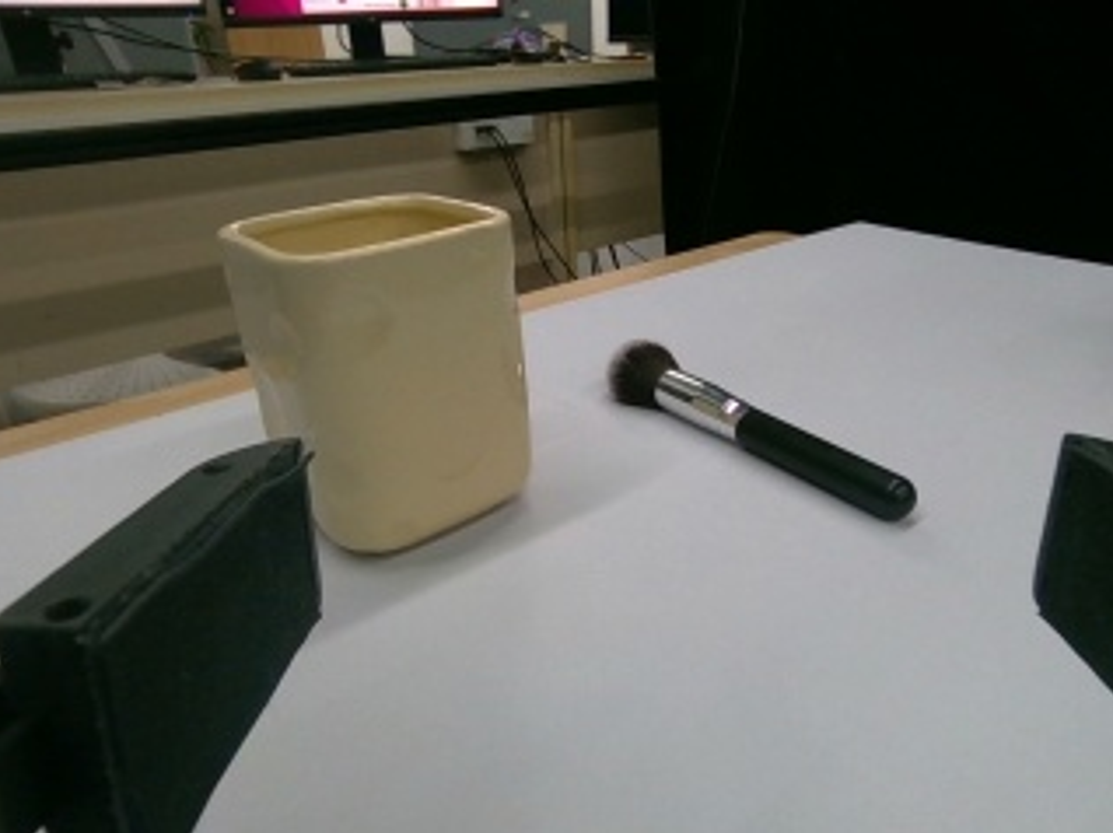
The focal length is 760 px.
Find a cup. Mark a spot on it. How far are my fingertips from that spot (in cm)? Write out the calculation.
Where the fingertips would meet: at (657, 470), depth ≈ 11.4 cm
Cup: at (383, 365), depth ≈ 24.1 cm
Forward = object depth - fingertip depth = 24.1 - 11.4 = 12.7 cm
Right of the fingertips ≈ -7.6 cm
Down from the fingertips ≈ -2.5 cm
Distance = √(forward² + right² + down²) = √(12.7² + (-7.6)² + (-2.5)²) = 15.0 cm
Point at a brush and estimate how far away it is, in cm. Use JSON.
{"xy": [757, 428], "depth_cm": 31.9}
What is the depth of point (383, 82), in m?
1.357
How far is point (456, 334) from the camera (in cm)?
25.3
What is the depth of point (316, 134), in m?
1.078
